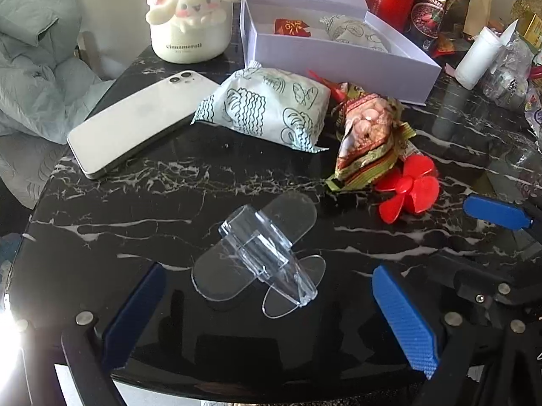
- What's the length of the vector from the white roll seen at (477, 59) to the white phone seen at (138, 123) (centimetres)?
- approximately 54.3 centimetres
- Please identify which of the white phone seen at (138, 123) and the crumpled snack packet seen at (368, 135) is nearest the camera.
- the crumpled snack packet
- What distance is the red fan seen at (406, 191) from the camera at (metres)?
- approximately 0.154 metres
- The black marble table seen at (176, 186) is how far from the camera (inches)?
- approximately 6.6 inches
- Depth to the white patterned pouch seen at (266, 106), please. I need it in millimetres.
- approximately 171 millimetres
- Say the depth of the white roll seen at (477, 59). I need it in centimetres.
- approximately 32.8 centimetres
